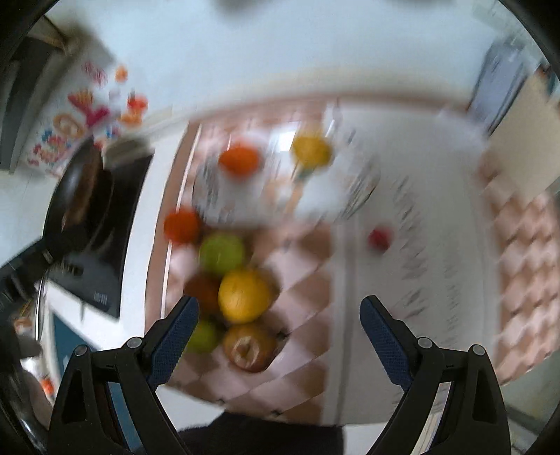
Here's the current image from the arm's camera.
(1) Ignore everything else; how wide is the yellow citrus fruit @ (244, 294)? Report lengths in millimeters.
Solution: 61 mm
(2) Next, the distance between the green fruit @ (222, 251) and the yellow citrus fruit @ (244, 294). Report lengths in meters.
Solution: 0.063 m
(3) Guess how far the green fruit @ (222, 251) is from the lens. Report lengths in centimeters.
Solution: 25.9 cm
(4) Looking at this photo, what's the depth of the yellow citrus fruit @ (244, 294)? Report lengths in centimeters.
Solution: 22.7 cm
